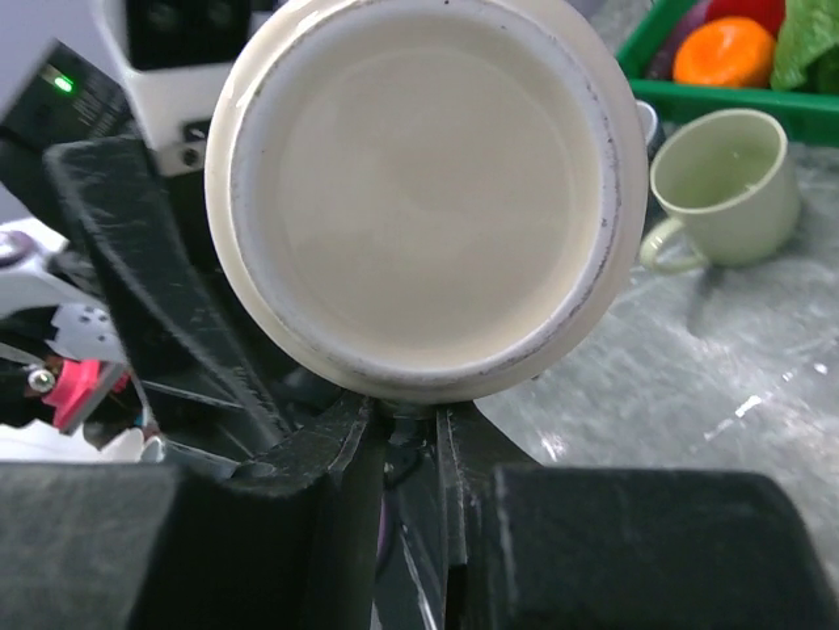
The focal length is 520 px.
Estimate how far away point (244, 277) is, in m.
0.098
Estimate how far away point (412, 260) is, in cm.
9.8
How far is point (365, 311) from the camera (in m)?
0.101
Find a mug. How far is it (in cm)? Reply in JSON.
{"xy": [724, 184], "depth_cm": 42.8}
